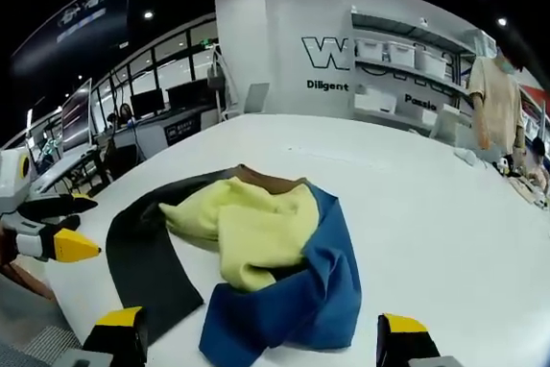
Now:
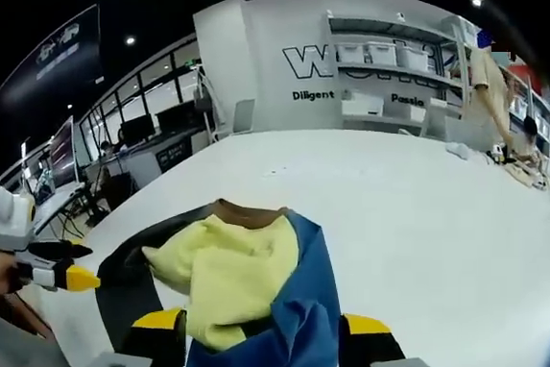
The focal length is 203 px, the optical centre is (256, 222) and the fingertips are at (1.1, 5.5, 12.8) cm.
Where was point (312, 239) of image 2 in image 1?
[330, 207]
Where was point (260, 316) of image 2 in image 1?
[288, 263]
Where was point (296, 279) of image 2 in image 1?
[320, 234]
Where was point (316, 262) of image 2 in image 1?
[336, 224]
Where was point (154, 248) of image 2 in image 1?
[171, 205]
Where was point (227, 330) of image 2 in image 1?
[258, 273]
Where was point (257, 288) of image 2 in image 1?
[283, 240]
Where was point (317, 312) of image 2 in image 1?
[342, 265]
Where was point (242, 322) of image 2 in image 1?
[272, 267]
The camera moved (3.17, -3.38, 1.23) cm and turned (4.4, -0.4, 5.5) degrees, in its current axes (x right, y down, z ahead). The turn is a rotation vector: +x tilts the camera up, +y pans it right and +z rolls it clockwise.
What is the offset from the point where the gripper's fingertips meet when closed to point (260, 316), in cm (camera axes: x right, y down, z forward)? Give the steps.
Same point in image 1: (288, 263)
Lens distortion: too large to triangulate
Depth ≈ 16.1 cm
Right of the camera ≈ 0.4 cm
Down from the camera ≈ 8.1 cm
Offset = (right, down, depth) - fingertips = (0.4, 8.1, 16.1) - (1.1, 5.5, 12.8) = (-0.7, 2.6, 3.3) cm
If I closed now, would that point be between the fingertips? no
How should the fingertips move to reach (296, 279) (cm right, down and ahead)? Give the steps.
Same point in image 1: (320, 234)
Lens distortion: small
With the camera's turn undone = (320, 234) rotated by (-4.4, 0.4, -5.5) degrees = (324, 243)
Disparity in y = 243 - 279 = -36 px
Pixels from centre = 243 - 222 = 21 px
Depth = (focal length * move down - pixels from centre * move ahead) / disparity = (203 * (-3.38) - 21 * 1.23) / (-36) = (-686.14 - 25.83) / (-36) = -711.97 / (-36) = 19.8 cm
Right of the camera ≈ 4.0 cm
Down from the camera ≈ 5.8 cm
Offset = (right, down, depth) - fingertips = (4.0, 5.8, 19.8) - (1.1, 5.5, 12.8) = (2.9, 0.3, 7.0) cm
If I closed now, would that point be between the fingertips? no
